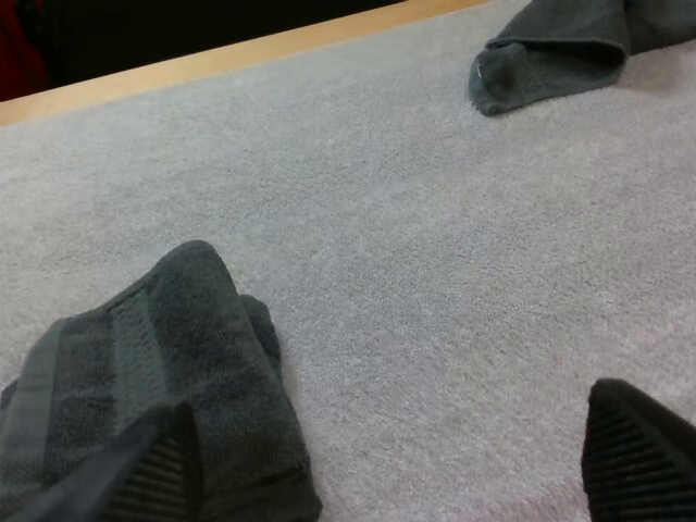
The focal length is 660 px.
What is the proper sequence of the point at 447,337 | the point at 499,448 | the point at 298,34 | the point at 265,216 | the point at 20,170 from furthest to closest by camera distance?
the point at 298,34 → the point at 20,170 → the point at 265,216 → the point at 447,337 → the point at 499,448

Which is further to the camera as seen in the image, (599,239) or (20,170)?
(20,170)

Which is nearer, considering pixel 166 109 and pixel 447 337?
pixel 447 337

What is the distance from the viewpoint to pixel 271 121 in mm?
567

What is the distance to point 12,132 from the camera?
598 millimetres

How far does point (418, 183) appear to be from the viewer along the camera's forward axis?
0.492 meters

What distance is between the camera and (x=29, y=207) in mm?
521

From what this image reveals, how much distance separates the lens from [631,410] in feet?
0.289

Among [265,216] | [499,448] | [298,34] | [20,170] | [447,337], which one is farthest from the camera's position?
[298,34]

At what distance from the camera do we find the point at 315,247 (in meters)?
0.458

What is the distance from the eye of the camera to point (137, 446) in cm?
8.2

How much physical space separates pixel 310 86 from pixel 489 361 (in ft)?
1.090

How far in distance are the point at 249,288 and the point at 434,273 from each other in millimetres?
122

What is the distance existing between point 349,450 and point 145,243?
22.9cm

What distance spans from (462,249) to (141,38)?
2.562 ft

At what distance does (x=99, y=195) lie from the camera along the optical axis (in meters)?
0.522

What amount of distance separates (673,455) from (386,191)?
0.418 m

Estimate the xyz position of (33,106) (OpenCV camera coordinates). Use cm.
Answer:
(-30.7, -15.6, 62.4)

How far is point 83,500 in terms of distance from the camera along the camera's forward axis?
2.79 inches

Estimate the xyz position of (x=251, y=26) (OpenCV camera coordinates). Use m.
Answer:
(-0.156, -0.350, 0.947)

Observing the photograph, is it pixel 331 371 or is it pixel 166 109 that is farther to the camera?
pixel 166 109

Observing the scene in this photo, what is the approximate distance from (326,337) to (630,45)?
374 millimetres

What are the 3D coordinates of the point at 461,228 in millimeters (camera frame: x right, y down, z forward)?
(69, -30, 455)
